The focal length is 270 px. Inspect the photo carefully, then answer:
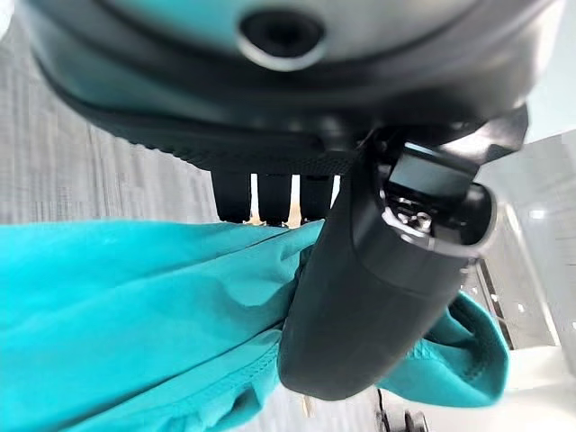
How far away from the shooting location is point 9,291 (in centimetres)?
9.6

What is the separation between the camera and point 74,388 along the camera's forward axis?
93 millimetres

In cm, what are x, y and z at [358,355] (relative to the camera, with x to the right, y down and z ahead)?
(1.6, 3.5, 7.4)

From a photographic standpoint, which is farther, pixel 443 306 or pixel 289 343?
pixel 289 343

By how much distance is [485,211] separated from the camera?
0.06 metres

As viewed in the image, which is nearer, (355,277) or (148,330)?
(355,277)

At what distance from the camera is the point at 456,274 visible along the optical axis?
0.06 metres

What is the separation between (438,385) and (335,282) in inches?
2.45

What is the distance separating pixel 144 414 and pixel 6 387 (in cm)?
4.4

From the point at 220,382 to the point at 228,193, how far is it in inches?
2.76

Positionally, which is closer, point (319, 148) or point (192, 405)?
point (319, 148)

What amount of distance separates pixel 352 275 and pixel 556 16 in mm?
59

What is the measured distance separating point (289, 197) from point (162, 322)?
69 millimetres

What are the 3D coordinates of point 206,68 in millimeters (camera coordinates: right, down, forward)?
(-17, -28, 49)

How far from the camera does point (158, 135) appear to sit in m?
0.06

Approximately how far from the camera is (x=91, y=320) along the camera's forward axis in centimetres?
10.0

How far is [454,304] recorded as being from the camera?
0.10 metres

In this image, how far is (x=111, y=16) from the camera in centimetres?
4.5

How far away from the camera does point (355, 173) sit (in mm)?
63

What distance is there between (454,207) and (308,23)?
49mm

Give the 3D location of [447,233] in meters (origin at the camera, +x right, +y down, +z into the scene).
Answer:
(0.032, 0.002, 0.060)
